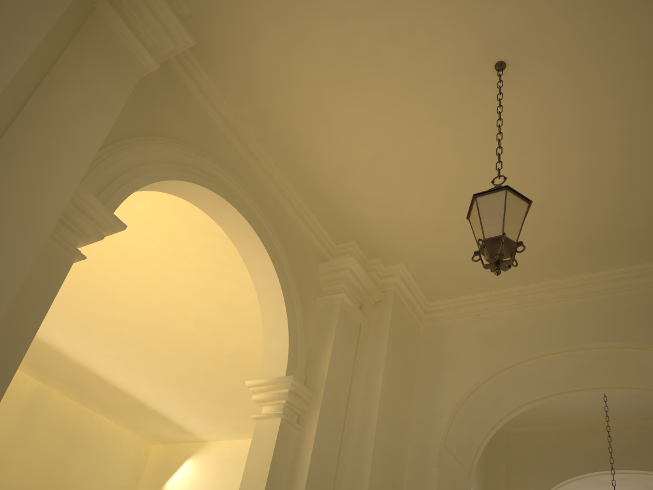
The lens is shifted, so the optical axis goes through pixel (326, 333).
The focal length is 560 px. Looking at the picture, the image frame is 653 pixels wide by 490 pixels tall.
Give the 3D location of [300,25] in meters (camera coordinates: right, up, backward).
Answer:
(-0.25, 2.93, -5.32)

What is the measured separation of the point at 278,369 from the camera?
658 centimetres

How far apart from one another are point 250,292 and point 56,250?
5.32 metres

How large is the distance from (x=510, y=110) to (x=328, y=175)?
2194mm

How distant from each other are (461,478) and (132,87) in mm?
6439

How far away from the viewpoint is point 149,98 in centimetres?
533

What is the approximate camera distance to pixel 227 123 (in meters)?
6.28

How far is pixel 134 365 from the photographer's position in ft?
41.8

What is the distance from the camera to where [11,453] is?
13716 mm

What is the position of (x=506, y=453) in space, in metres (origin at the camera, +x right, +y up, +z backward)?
(3.74, -2.48, -11.61)

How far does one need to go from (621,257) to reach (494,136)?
8.42ft

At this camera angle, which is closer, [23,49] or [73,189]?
[23,49]

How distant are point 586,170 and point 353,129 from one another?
8.53 feet

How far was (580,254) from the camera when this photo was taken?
7221mm

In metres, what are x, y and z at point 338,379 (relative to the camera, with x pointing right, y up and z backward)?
(0.16, -0.57, -6.99)

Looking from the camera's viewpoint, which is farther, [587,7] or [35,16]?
[587,7]

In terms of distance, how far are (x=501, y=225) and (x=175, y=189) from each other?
10.9 feet

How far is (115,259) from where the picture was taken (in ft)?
30.5

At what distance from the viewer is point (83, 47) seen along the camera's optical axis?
4321 millimetres

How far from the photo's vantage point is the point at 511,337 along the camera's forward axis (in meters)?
7.81

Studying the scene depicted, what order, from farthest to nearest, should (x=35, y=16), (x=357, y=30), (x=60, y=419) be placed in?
(x=60, y=419) → (x=357, y=30) → (x=35, y=16)

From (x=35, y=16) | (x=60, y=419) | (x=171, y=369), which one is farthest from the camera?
(x=60, y=419)

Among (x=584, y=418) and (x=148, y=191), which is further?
(x=584, y=418)
